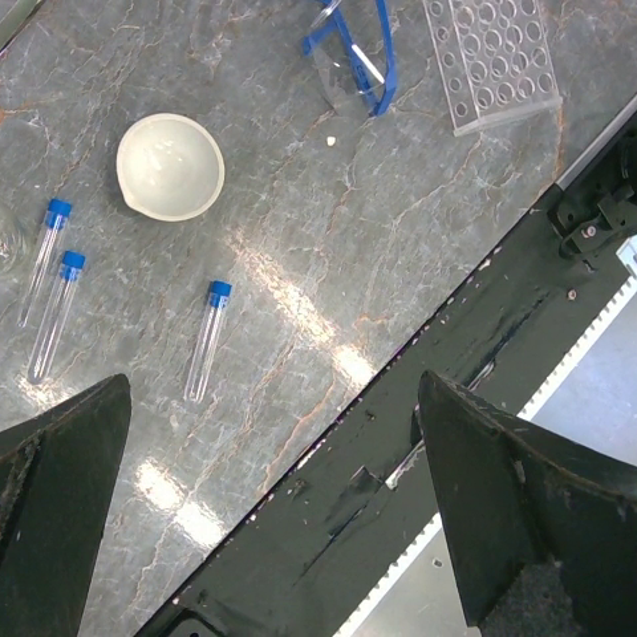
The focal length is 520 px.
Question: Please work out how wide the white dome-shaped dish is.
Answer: 6.4 cm

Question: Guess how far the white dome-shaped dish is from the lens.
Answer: 32.6 cm

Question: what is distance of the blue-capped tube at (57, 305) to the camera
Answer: 32.4 cm

